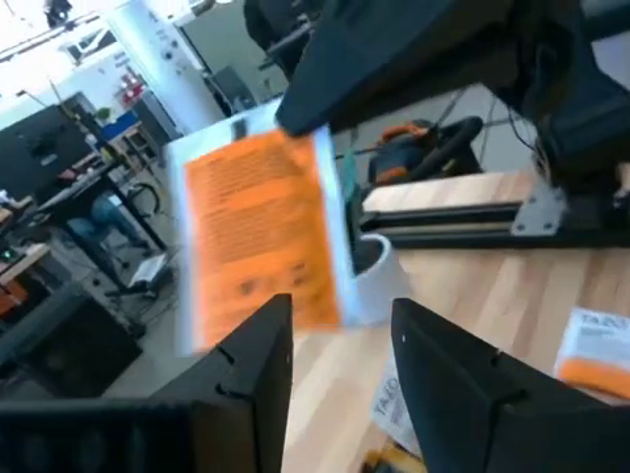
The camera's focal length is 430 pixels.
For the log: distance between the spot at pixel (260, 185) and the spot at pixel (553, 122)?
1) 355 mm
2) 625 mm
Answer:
1)
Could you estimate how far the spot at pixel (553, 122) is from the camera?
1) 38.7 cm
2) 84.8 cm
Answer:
1)
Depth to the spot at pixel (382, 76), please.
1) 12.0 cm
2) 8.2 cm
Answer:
1)
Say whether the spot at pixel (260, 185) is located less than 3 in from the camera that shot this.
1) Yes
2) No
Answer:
2)
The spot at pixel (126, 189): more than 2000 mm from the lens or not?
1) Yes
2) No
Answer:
1)
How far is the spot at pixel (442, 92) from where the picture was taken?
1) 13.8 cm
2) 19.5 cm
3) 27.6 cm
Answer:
1)
